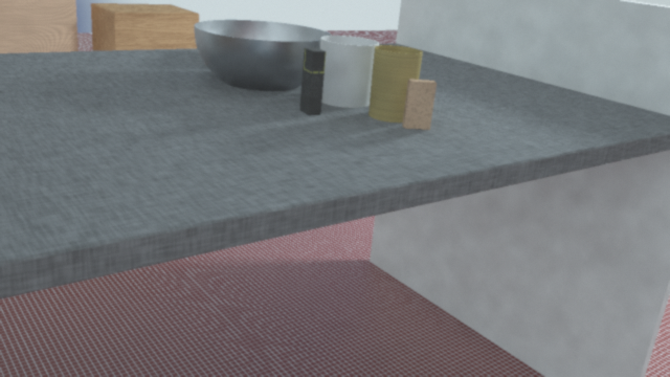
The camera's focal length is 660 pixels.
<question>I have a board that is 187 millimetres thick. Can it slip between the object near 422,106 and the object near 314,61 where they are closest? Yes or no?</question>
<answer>no</answer>
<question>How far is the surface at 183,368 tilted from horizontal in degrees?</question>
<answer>0</answer>
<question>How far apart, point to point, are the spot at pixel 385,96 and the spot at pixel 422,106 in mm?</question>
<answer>55</answer>
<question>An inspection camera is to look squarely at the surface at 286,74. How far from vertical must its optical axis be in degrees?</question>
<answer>57</answer>
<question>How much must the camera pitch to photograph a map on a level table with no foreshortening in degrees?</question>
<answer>69</answer>
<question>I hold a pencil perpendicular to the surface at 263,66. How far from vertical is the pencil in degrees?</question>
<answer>68</answer>
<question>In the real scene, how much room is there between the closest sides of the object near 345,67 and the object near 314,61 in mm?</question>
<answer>44</answer>
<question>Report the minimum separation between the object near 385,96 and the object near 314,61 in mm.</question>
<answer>70</answer>
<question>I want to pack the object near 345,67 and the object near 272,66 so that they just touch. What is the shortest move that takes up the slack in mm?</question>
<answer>5</answer>
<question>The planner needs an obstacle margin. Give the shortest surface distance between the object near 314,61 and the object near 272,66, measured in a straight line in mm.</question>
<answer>68</answer>
